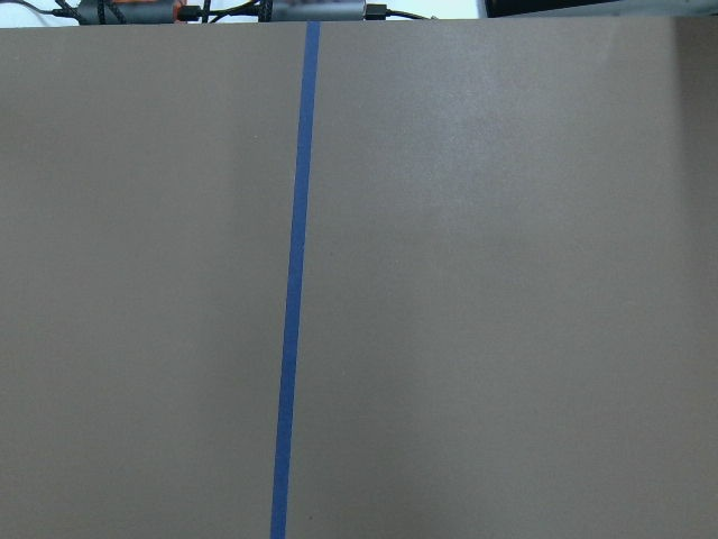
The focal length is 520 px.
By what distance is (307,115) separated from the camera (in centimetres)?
38.1

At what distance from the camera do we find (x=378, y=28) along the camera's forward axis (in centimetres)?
38.5

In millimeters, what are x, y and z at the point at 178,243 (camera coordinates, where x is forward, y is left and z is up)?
(375, 131, 18)

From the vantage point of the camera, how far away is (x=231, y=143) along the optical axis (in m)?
0.383

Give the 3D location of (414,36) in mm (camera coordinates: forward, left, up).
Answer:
(382, -41, 171)

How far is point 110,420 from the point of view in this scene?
36.0 centimetres

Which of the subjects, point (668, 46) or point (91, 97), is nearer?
point (668, 46)

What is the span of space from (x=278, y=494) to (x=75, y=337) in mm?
183

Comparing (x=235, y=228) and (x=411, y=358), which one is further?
(x=235, y=228)

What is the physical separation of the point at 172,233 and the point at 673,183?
351mm

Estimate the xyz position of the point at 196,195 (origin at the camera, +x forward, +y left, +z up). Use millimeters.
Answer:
(379, 119, 52)

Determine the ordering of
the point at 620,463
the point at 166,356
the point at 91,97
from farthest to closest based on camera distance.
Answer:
1. the point at 91,97
2. the point at 166,356
3. the point at 620,463

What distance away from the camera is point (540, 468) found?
33.0 centimetres

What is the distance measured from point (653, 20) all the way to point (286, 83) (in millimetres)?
268

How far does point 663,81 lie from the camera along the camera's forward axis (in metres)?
0.360

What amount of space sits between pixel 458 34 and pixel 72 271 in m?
0.332

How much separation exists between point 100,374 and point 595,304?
1.127 ft

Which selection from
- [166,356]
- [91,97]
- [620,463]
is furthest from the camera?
[91,97]

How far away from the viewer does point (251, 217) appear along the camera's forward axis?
0.373 m

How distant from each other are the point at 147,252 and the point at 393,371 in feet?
0.644

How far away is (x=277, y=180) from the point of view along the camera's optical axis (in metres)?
0.375

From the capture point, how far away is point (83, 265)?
1.242 ft
